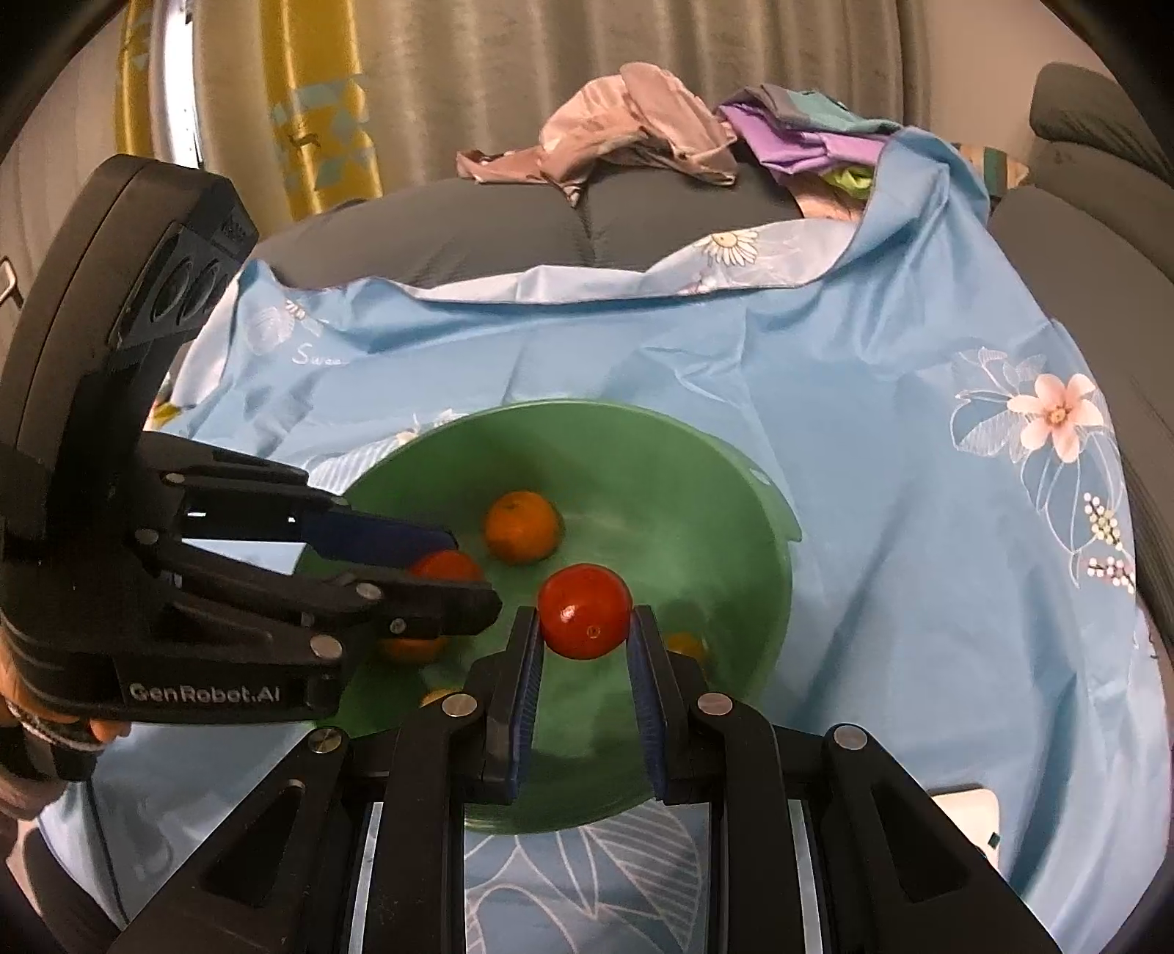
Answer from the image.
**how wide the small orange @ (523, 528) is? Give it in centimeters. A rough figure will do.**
4 cm

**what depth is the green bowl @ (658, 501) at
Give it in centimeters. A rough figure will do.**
24 cm

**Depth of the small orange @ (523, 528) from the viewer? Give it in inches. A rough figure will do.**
9 in

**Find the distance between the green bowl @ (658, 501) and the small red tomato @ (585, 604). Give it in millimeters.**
132 mm

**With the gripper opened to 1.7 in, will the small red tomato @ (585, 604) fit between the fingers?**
yep

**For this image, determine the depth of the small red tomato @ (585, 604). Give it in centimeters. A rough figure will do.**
11 cm

